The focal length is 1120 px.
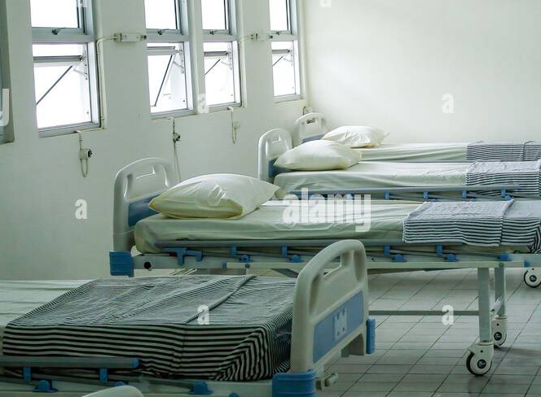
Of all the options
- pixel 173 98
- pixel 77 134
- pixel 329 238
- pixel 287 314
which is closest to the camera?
pixel 287 314

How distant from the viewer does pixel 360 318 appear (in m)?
4.04

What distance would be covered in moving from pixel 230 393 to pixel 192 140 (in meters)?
4.69

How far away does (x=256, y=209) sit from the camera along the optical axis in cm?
614

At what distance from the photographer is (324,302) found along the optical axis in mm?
3631

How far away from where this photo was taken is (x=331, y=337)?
3660mm

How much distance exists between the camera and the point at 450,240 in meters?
5.30

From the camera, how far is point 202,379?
11.1 feet

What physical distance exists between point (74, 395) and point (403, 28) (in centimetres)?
722

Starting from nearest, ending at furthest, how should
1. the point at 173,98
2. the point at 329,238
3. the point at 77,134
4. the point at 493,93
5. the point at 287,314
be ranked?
the point at 287,314 → the point at 329,238 → the point at 77,134 → the point at 173,98 → the point at 493,93

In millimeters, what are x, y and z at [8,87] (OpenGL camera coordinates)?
(-1350, 572, -5899)

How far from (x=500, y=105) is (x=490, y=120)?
6.6 inches

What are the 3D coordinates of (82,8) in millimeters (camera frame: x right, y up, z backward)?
(-1107, 1122, -6749)

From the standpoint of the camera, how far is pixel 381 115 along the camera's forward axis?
10295mm

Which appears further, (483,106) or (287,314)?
(483,106)

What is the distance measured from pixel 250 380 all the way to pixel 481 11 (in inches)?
283

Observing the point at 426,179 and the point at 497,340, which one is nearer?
the point at 497,340

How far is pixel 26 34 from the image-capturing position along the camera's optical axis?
19.8ft

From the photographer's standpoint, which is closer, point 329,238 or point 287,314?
point 287,314

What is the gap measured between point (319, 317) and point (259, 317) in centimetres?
19

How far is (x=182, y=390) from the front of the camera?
11.2 feet

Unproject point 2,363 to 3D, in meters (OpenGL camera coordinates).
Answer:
(-0.85, -0.52, -3.59)

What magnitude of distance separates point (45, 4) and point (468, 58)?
15.4ft
